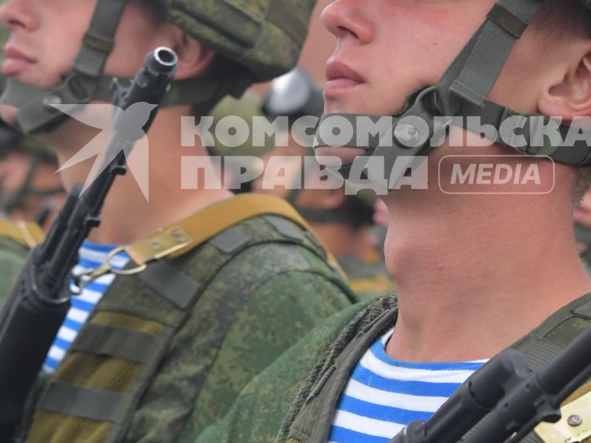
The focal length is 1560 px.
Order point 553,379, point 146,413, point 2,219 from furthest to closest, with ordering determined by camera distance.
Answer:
point 2,219, point 146,413, point 553,379

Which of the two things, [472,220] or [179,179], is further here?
[179,179]

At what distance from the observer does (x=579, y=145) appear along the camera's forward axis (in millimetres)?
2507

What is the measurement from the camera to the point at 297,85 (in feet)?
29.5

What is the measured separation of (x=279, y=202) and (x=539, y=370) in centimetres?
196

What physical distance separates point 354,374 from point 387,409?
5.9 inches

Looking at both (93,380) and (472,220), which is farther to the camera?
(93,380)

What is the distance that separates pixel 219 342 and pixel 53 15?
1.07m

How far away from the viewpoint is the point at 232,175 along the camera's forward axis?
17.9 ft

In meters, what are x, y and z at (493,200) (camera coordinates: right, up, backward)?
(0.32, 0.03, -2.53)

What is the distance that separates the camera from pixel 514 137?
8.14ft

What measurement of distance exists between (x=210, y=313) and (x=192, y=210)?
0.40 meters

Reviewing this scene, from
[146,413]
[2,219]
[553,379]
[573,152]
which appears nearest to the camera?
[553,379]

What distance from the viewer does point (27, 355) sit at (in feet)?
11.9

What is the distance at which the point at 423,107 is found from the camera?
2.50m

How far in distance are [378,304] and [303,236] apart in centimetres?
108

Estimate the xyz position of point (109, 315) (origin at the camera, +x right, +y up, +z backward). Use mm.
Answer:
(-442, -223, -3720)

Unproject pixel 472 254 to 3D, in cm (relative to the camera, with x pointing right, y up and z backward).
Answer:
(29, -5, -252)

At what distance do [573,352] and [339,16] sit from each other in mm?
852

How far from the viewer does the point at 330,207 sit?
8464 millimetres

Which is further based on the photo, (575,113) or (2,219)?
(2,219)

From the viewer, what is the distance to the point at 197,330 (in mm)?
3614

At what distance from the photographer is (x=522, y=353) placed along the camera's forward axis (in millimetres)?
2199
